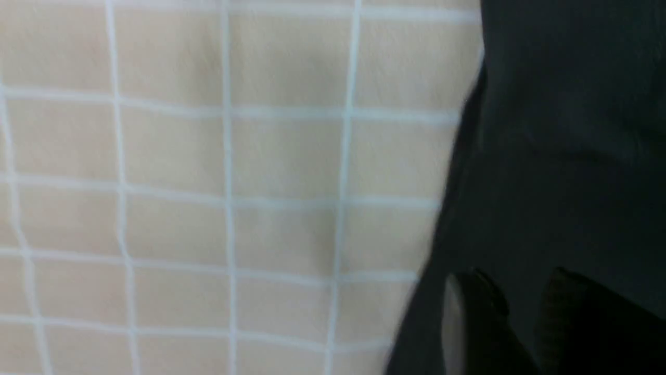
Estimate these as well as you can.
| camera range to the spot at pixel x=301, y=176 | 0.200 metres |
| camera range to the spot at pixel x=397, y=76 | 0.186 metres |
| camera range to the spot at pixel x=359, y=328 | 0.232 metres |
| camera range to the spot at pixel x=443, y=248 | 0.212 metres |
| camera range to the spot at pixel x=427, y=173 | 0.199 metres |
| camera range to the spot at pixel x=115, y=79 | 0.188 metres |
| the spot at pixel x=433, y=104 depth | 0.188 metres |
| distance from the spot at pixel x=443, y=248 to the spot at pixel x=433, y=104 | 0.065 metres |
